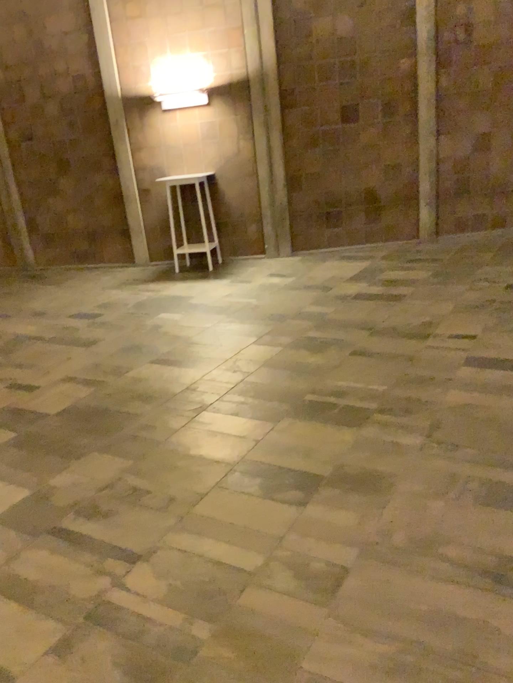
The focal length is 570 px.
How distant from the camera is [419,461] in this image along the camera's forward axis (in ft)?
8.50

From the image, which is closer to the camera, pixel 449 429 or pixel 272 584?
pixel 272 584

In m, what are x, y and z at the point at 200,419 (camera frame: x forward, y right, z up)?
(3.26, -0.32, -0.49)

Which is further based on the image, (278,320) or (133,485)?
(278,320)

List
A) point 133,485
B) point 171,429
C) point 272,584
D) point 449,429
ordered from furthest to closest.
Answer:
point 171,429
point 449,429
point 133,485
point 272,584

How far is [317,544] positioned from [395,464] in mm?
639

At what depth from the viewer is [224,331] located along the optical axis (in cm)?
472

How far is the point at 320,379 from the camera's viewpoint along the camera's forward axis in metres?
3.62

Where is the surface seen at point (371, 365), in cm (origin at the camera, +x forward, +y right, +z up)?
(373, 76, -21)

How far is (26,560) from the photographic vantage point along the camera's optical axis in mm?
2221

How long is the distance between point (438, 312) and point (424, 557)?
2.96 meters

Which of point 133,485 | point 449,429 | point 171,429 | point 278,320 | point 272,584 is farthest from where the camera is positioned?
point 278,320

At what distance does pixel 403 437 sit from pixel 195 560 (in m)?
1.23

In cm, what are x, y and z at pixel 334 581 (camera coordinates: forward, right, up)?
(195, 27, -85)

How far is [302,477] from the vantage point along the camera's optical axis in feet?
8.48

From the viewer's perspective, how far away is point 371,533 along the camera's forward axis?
7.07 ft

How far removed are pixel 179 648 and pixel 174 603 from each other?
0.20 m

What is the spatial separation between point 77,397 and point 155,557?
1812mm

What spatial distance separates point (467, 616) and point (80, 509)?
5.32ft

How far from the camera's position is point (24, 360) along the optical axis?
4.57 m

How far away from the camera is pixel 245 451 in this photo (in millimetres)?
2875

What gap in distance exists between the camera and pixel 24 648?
1.82 m

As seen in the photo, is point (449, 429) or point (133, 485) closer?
point (133, 485)
